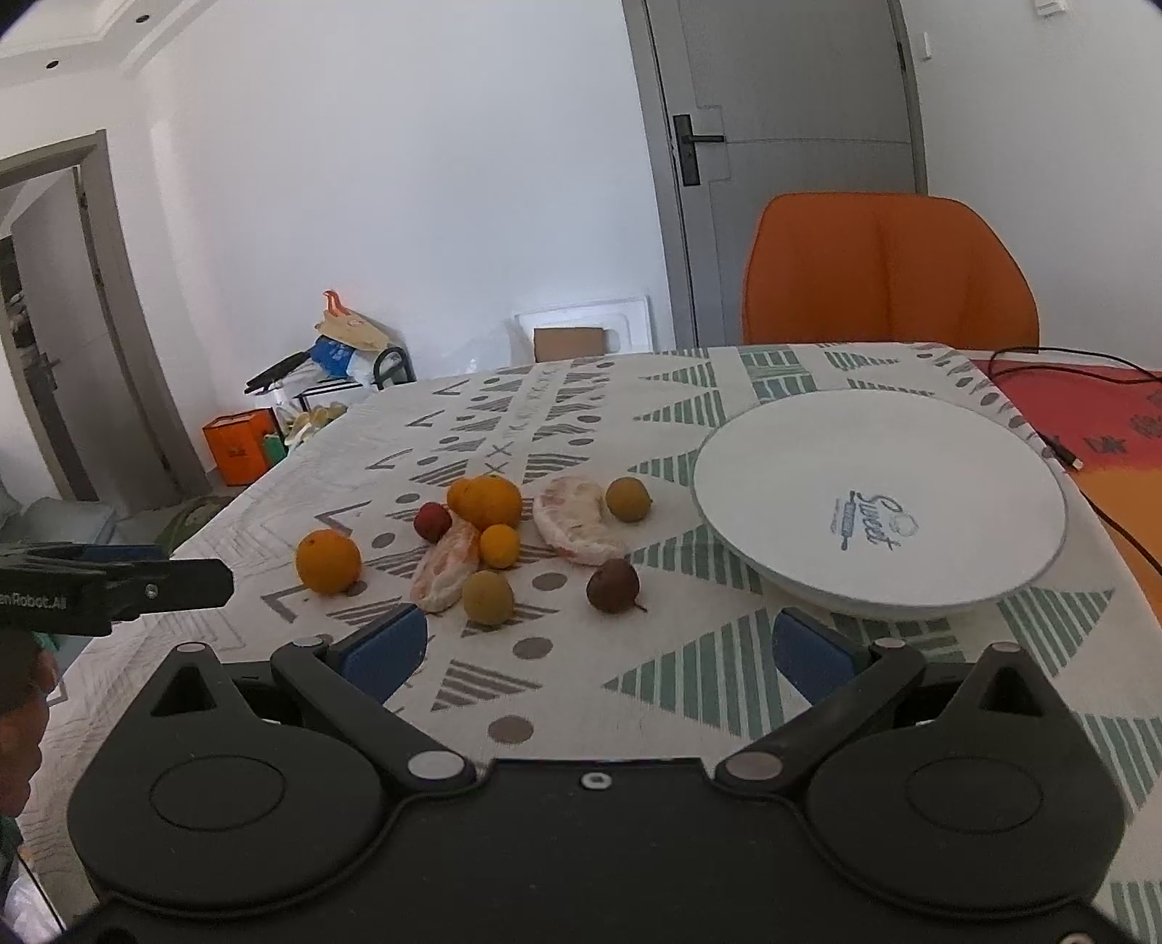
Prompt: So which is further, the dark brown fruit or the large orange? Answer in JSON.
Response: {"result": "large orange"}

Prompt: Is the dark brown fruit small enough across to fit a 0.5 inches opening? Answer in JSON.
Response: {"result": false}

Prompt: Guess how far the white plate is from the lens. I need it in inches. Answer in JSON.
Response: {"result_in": 11.3}

